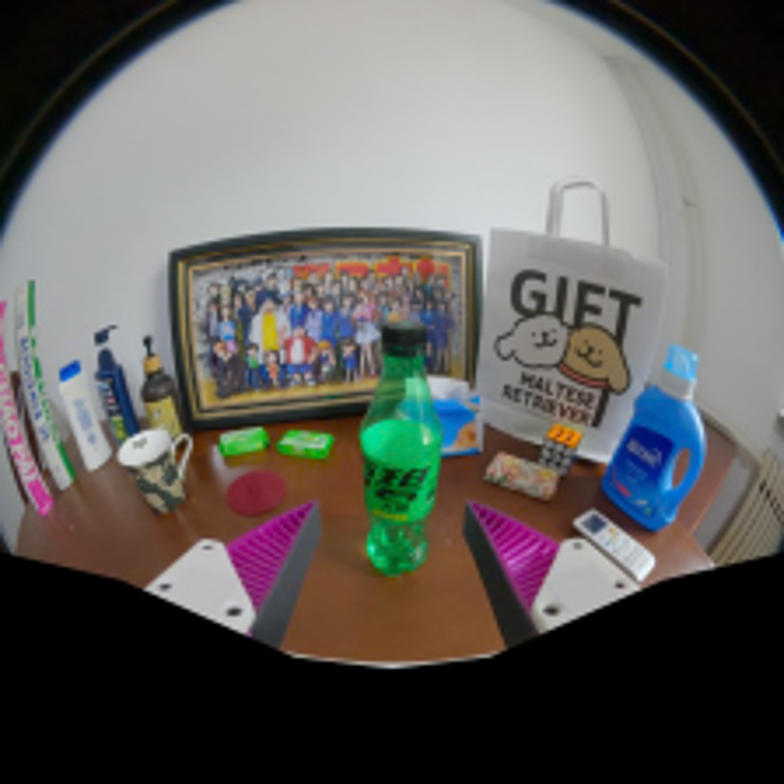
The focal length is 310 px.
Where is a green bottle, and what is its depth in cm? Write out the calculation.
Location: (400, 435)
Endpoints: (362, 448), (439, 448)
Size in pixels = 439 - 362 = 77 px
Real size ≈ 5.5 cm
Depth = focal length × real size / size in pixels = 310 × 5.5 / 77 = 22.1 cm
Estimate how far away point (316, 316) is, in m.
0.534
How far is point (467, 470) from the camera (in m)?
0.439
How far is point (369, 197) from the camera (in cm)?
54.0
